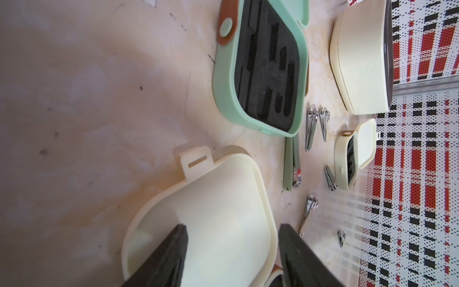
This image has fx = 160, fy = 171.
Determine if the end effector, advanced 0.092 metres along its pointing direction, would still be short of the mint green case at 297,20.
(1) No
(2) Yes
(2) Yes
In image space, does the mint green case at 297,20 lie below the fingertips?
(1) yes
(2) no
(2) no
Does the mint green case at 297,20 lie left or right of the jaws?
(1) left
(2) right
(2) right
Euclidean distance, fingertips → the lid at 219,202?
0.029 metres
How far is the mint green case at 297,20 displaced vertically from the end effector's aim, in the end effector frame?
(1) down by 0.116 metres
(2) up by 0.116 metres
(2) up by 0.116 metres
